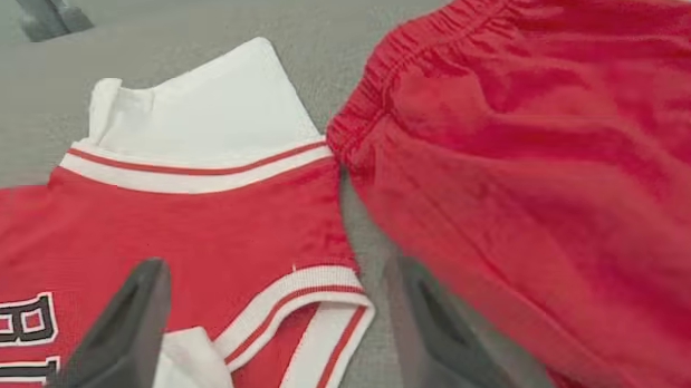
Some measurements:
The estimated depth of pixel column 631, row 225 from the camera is 17 centimeters.
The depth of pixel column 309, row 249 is 23 centimeters.
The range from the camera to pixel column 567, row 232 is 18 centimeters.
